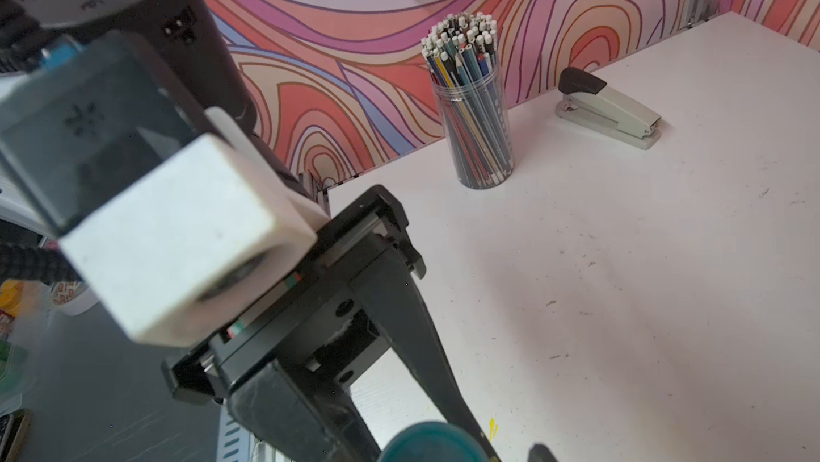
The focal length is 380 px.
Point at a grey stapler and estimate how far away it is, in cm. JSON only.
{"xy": [593, 106], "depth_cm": 51.7}
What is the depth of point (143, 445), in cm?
43.9
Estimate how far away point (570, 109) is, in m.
0.57
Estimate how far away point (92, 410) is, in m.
0.49
